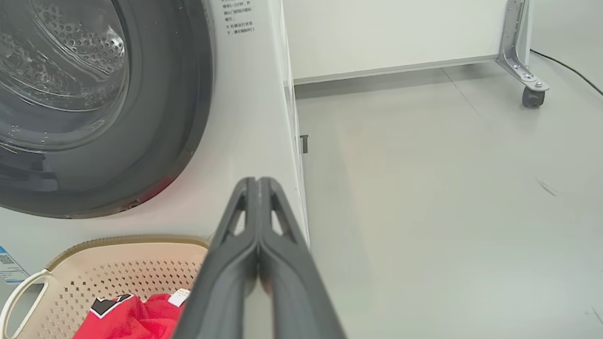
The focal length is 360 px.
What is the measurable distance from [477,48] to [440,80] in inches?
4.99

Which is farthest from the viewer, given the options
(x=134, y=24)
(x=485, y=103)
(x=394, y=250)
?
(x=485, y=103)

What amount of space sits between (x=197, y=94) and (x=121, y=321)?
296 mm

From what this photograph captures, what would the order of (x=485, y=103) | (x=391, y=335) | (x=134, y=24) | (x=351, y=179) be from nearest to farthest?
(x=134, y=24)
(x=391, y=335)
(x=351, y=179)
(x=485, y=103)

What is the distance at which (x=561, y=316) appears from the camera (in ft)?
1.670

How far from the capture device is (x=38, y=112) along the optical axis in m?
0.441

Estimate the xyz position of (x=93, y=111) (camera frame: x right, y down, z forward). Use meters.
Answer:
(-0.260, -0.073, 0.422)

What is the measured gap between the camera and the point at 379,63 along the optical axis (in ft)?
3.351

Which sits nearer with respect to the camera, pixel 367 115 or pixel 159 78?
pixel 159 78

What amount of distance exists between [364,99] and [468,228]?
0.531 meters

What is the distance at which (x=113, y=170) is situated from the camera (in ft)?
1.333

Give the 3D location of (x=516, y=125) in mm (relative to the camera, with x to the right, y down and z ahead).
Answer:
(468, -97, 879)

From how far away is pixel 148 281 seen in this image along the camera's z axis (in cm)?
53.2

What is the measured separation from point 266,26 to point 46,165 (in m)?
0.321

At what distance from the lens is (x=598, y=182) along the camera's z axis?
70.6cm

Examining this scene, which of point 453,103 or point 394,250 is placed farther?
point 453,103

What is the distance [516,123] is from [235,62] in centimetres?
74.3

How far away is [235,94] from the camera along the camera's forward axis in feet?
1.283

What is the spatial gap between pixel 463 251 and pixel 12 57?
702 millimetres

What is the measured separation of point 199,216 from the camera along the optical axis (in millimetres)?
492

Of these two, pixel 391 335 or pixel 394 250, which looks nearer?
pixel 391 335

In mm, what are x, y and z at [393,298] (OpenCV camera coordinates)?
(133, 191, 552)

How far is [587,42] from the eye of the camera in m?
1.182
